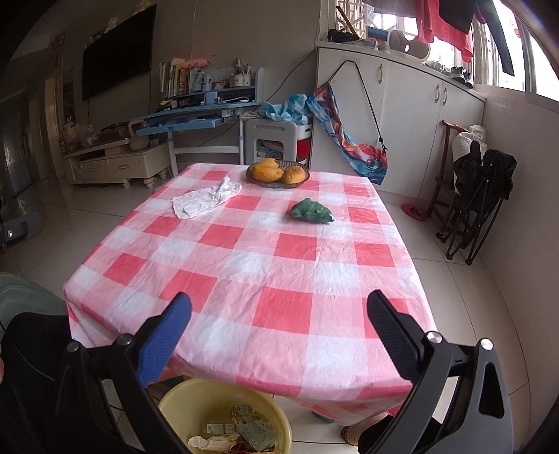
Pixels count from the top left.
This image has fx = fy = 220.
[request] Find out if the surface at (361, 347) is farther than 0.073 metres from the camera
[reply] Yes
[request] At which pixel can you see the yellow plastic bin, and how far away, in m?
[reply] (182, 402), 0.264 metres
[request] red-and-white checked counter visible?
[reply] Yes
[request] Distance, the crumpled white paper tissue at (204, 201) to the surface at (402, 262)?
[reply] About 0.356 metres
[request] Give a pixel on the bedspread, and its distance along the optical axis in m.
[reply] I'd need a view that shows the bedspread, and this one doesn't.
